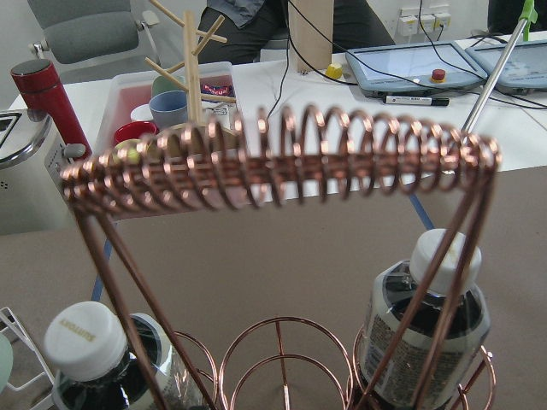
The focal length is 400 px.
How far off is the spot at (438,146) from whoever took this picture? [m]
0.077 m
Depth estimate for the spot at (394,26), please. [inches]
92.8 in
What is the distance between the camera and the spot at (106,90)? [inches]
40.5 in
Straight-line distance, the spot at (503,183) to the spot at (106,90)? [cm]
93.2 cm
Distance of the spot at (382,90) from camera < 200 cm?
Yes
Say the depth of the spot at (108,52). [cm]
189.7 cm
